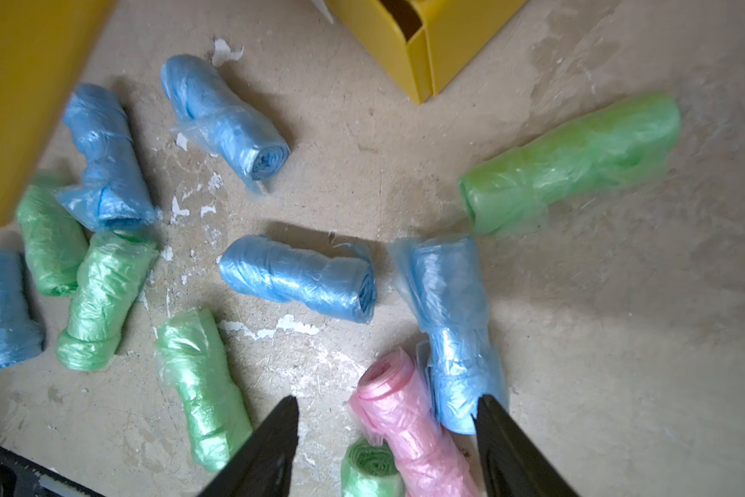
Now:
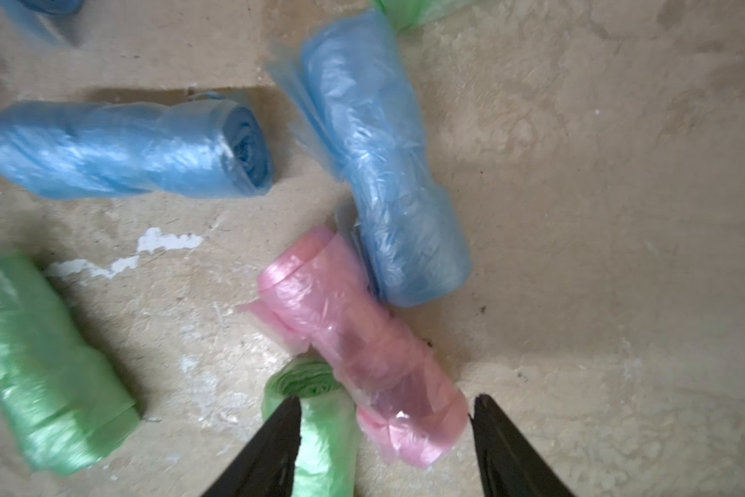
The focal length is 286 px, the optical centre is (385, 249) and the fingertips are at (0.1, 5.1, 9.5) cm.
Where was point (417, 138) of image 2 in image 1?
[482, 323]
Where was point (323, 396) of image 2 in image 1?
[385, 477]
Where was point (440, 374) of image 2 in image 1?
[472, 487]
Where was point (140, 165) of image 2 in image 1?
[303, 297]
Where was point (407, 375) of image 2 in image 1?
[448, 486]
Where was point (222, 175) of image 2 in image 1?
[350, 313]
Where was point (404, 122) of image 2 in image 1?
[475, 313]
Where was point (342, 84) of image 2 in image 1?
[437, 283]
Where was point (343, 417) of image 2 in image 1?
[395, 495]
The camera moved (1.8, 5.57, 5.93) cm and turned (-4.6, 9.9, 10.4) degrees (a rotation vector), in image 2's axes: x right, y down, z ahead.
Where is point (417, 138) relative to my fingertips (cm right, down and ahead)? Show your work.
In image 1: (482, 323)
Lens distortion: small, but non-square pixels can throw off triangulation
Depth by eye ~ 10.7 cm
Right of the camera ~ 1.2 cm
Down from the camera ~ -3.8 cm
From the fingertips = (right, down, depth) - fingertips = (1.2, -3.8, 10.7) - (0.1, 5.1, 9.5) = (1.1, -8.9, 1.2) cm
Between the fingers? no
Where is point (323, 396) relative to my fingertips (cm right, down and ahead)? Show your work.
In image 1: (385, 477)
Lens distortion: small, but non-square pixels can throw off triangulation
Depth by eye ~ 12.4 cm
Right of the camera ~ -2.7 cm
Down from the camera ~ 5.9 cm
From the fingertips = (right, down, depth) - fingertips = (-2.7, 5.9, 12.4) - (0.1, 5.1, 9.5) = (-2.8, 0.8, 2.9) cm
Between the fingers? no
